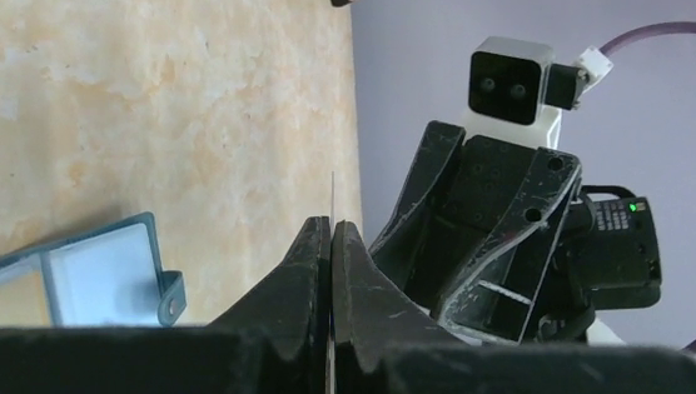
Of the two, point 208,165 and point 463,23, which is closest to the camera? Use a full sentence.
Of the two, point 208,165 and point 463,23, the one nearest the camera is point 208,165.
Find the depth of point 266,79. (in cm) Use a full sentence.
Along the camera's viewing axis, point 266,79 is 52.4 centimeters out.
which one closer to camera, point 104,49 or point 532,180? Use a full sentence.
Looking at point 104,49 and point 532,180, what sits nearer the lens is point 532,180.
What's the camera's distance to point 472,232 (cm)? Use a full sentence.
Point 472,232 has a depth from the camera of 28.5 centimeters.
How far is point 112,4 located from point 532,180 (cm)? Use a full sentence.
The Euclidean distance from point 112,4 to point 532,180 measures 27.2 centimeters.
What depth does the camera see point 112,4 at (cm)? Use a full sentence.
By my estimate, point 112,4 is 32.9 centimeters from the camera.
